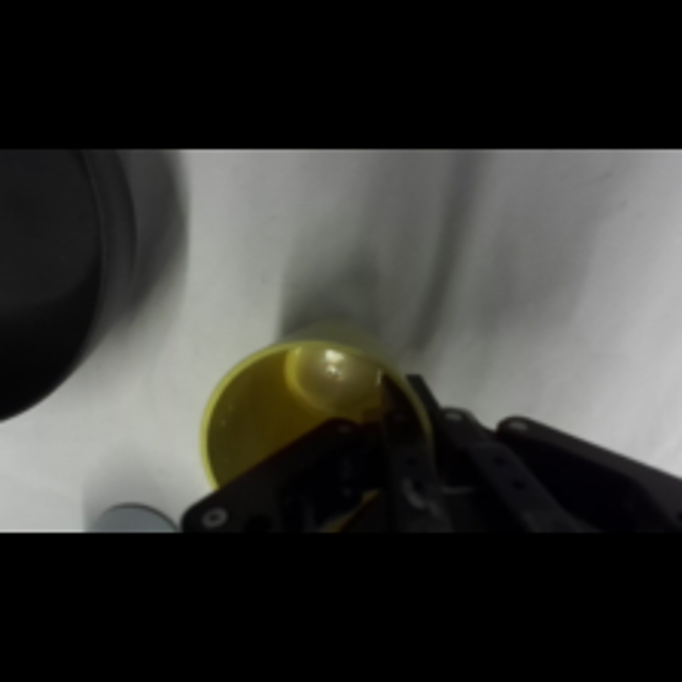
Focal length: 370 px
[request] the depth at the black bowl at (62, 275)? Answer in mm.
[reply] 190 mm.
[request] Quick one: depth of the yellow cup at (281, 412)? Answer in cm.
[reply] 18.2 cm.
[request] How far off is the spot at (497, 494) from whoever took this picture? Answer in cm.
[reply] 7.9 cm.
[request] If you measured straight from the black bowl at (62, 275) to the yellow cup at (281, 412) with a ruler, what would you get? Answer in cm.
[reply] 13.4 cm.
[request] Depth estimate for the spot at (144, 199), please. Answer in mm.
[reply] 180 mm.
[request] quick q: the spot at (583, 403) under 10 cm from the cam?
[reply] No.
